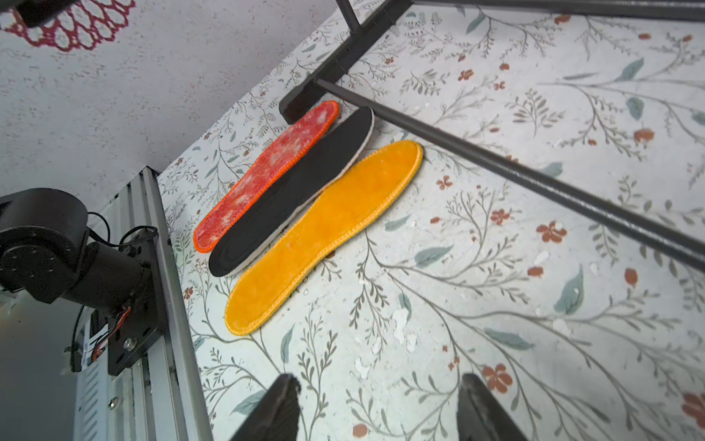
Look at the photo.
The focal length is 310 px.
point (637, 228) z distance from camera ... 16.6 cm
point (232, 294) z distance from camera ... 31.9 cm
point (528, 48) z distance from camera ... 30.3 cm
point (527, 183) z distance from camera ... 21.3 cm
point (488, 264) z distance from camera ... 21.3 cm
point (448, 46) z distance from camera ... 37.4 cm
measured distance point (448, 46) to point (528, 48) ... 10.1 cm
